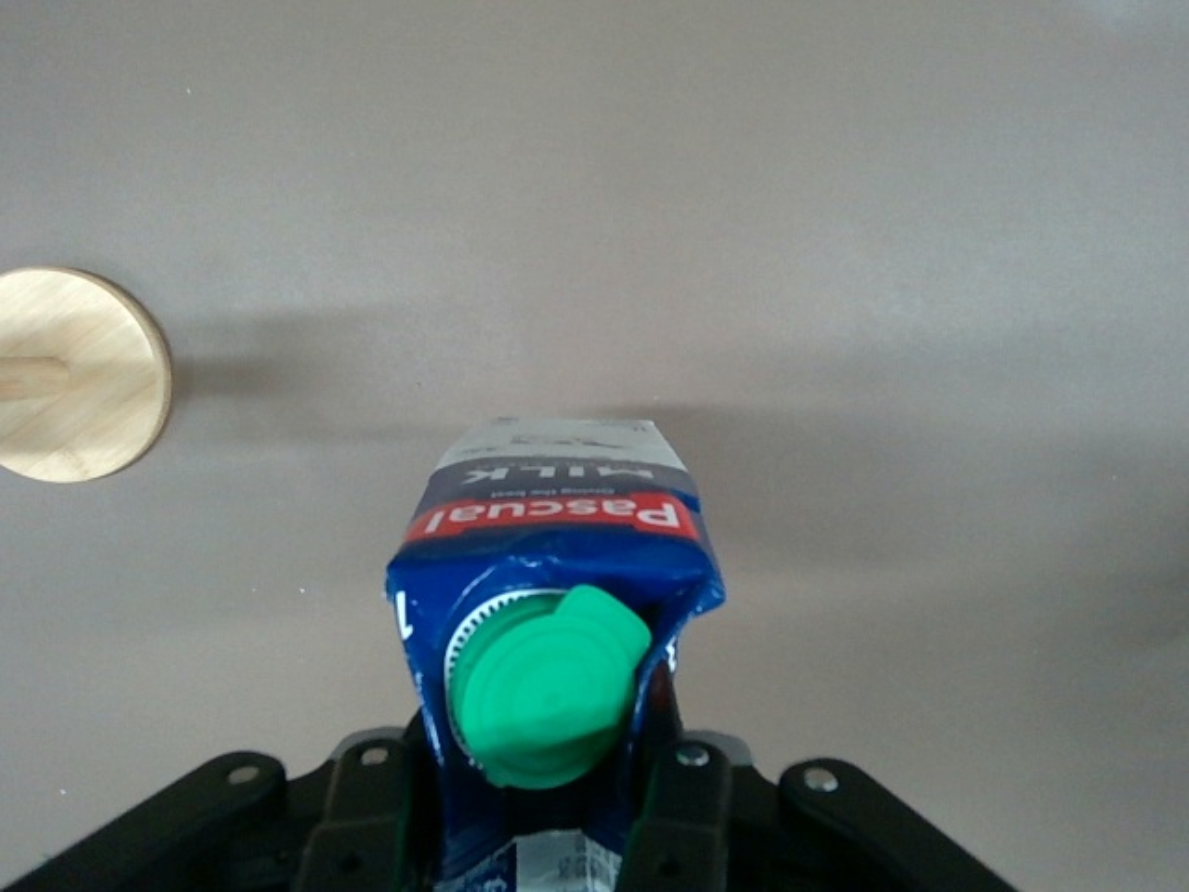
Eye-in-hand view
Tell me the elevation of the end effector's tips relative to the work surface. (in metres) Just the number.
0.287
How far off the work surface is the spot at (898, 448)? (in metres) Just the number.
0.000
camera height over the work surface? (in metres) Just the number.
0.441
